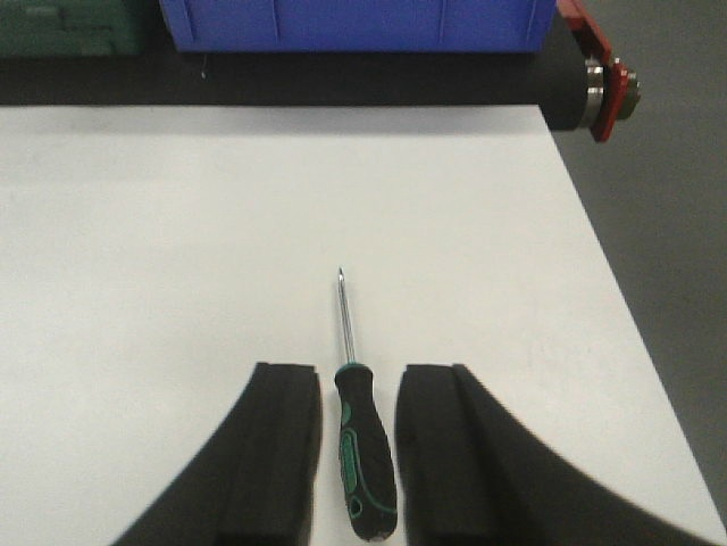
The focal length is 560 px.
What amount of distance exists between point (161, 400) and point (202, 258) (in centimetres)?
13.8

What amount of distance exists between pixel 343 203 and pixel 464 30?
10.86 inches

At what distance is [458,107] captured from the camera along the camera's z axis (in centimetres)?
66.2

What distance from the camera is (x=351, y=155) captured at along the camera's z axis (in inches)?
23.38

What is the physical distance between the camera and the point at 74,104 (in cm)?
67.2

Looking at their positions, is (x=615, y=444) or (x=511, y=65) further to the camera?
(x=511, y=65)

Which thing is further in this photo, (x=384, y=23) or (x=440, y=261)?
(x=384, y=23)

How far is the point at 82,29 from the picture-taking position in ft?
2.143

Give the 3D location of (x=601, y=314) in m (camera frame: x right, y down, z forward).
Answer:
(0.182, 0.048, 0.432)

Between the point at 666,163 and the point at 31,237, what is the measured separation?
73.89 inches

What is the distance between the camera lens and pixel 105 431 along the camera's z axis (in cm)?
36.7

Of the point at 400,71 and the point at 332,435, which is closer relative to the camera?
the point at 332,435

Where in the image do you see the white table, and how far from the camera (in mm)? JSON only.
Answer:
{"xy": [172, 228], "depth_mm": 512}

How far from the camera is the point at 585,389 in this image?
385 mm

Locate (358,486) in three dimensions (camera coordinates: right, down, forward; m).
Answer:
(-0.002, 0.123, 0.296)

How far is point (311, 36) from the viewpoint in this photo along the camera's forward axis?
0.666m

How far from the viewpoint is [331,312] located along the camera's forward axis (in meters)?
0.438

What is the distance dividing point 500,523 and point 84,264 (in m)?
0.478
